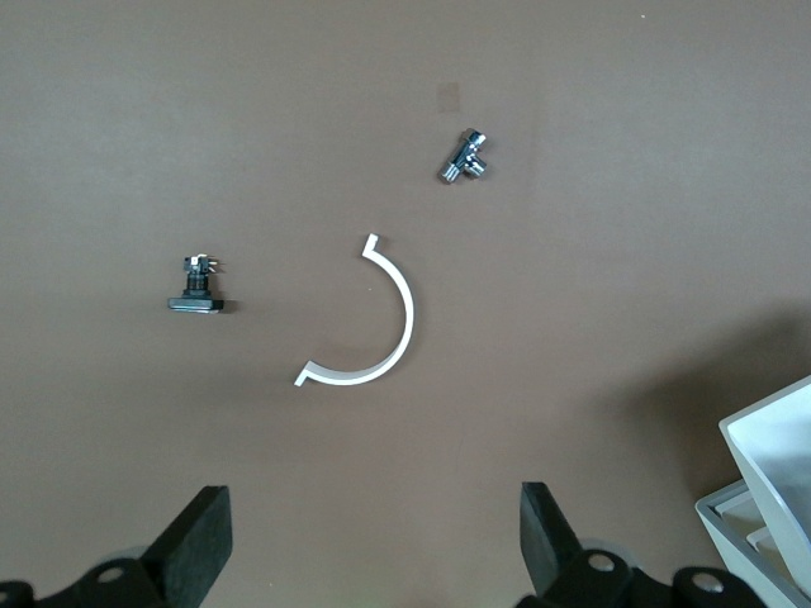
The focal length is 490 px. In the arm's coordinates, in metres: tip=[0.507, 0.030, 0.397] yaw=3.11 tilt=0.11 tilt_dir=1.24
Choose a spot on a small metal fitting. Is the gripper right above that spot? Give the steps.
Small metal fitting: pixel (463, 158)
Going straight down, the gripper lands at: (411, 297)
Gap right in the image ≈ 0.057 m
Gap up in the image ≈ 0.149 m
Image right, in the arm's axes = (cos(yaw), sin(yaw)) = (cos(3.11), sin(3.11)) = (-1.000, 0.032)
Image up, in the arm's axes = (-sin(yaw), cos(yaw)) = (-0.032, -1.000)
Move = gap right × image right + gap up × image up = 0.057 × (-1.000, 0.032) + 0.149 × (-0.032, -1.000) = (-0.062, -0.147) m
New position = tip + move = (0.507, 0.030) + (-0.062, -0.147) = (0.445, -0.117) m
Length of the move = √((-0.062)² + (-0.147)²) = 0.160 m
Lined up (within 0.02 m)? 0.160 ≥ 0.02, so no
